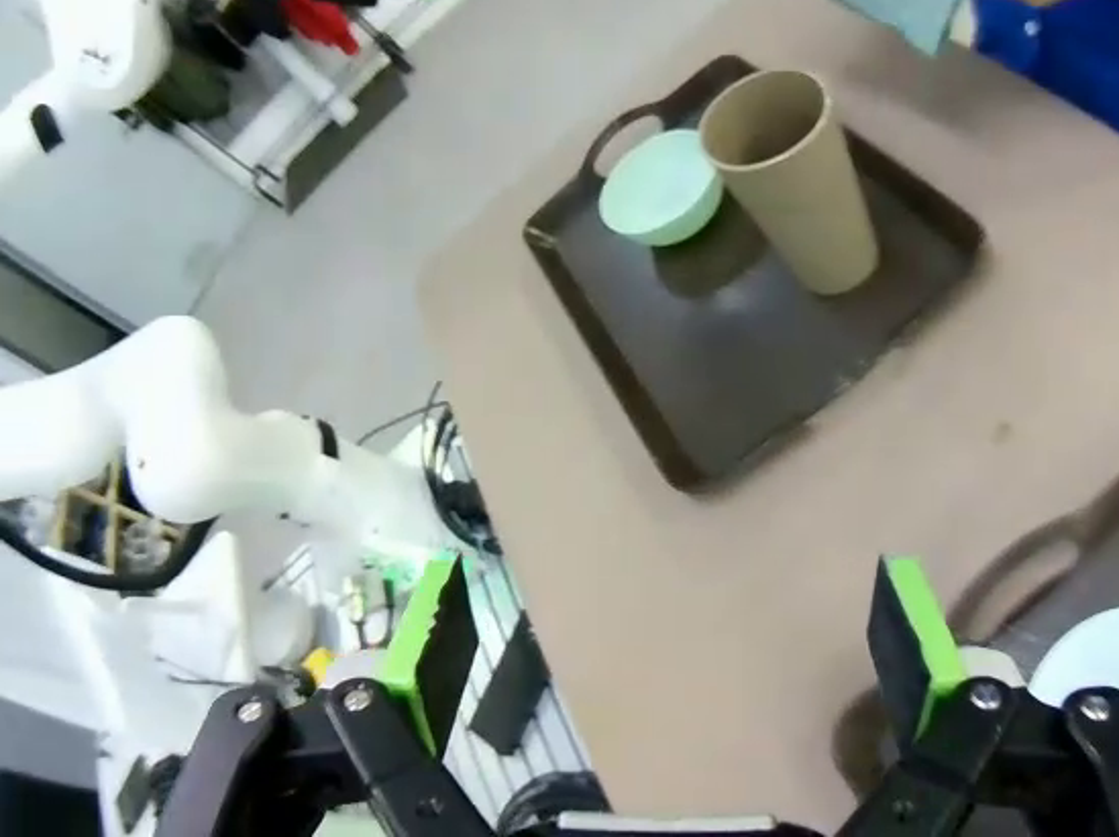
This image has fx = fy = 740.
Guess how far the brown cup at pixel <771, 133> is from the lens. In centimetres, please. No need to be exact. ~49cm.
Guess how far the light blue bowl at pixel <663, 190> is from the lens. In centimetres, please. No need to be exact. ~63cm.
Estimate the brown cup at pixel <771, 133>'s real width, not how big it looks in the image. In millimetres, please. ~72mm.
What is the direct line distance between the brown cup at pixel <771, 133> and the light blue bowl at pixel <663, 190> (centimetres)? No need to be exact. ~16cm.
